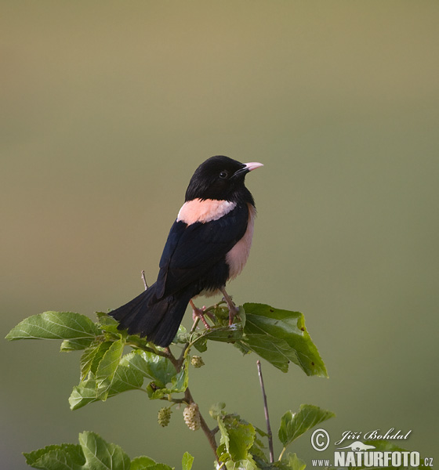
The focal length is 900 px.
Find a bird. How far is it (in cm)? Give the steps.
Location: (197, 251)
Opposite edges: (148, 340), (247, 163)
Apparent size = √((247 - 148)² + (340 - 163)²) = 203 px
Actual size ≈ 19.5 cm
Distance from the camera = focal length × actual size / apparent size = 900 × 19.5 / 203 = 86.5 cm
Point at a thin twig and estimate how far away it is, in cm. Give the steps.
Location: (266, 414)
Opposite edges: (259, 360), (273, 461)
Apparent size = √((273 - 259)² + (461 - 360)²) = 102 px
Actual size ≈ 8.1 cm
Distance from the camera = focal length × actual size / apparent size = 900 × 8.1 / 102 = 71.5 cm
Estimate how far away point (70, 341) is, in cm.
70.0
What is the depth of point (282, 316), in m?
0.730
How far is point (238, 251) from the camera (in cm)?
89.0
